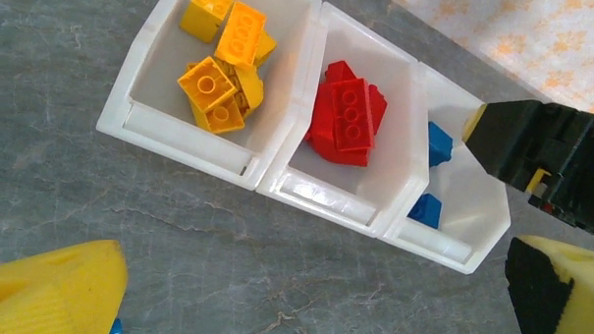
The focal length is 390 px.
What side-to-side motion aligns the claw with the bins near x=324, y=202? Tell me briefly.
0.8cm right.
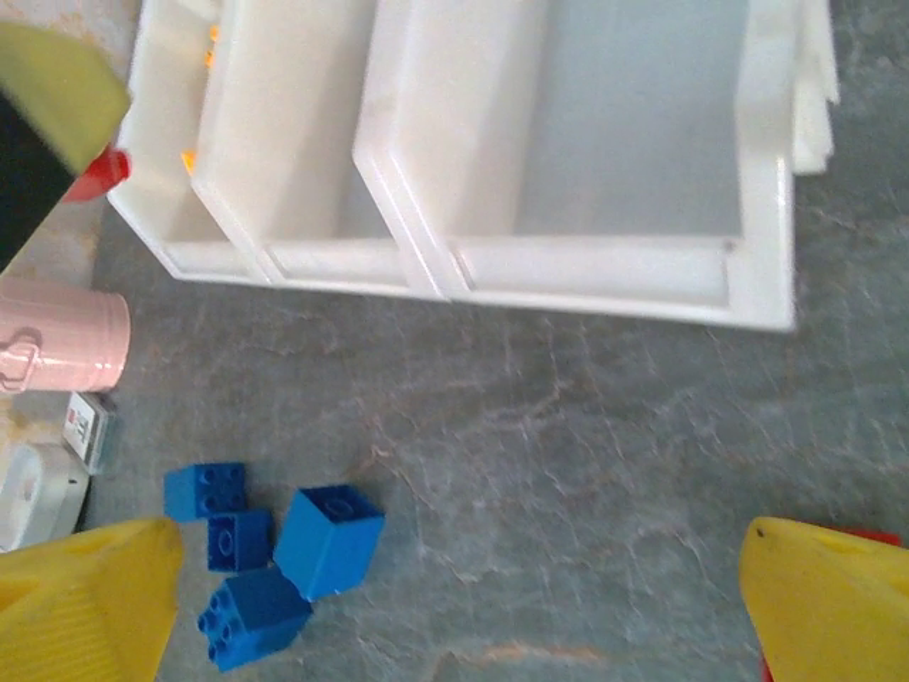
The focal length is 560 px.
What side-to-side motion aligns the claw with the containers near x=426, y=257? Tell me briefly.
1.3cm left.
